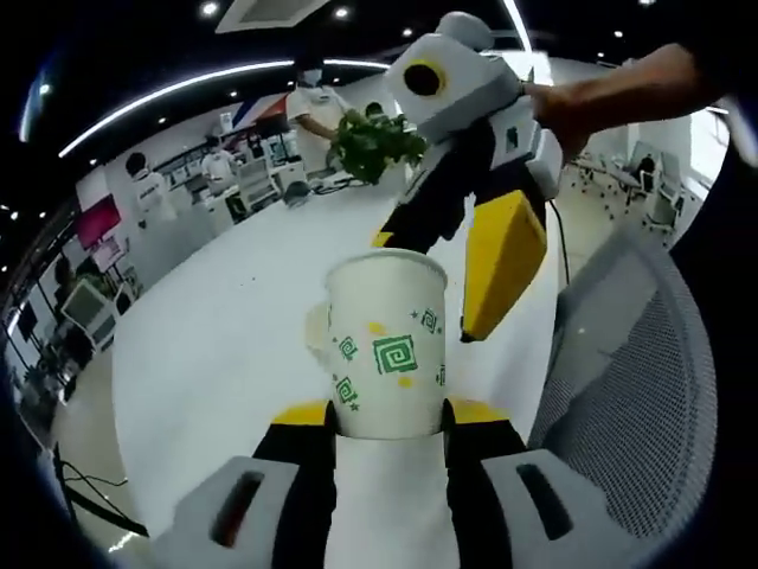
Down or up: in the picture, where is the green plant compared with the paper cup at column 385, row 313?
up
Toward the green plant: does the paper cup go closer to the camera or farther from the camera?
farther
Is the paper cup narrow enough to fit in a gripper that opens to 8 centimetres? Return a boolean.
true
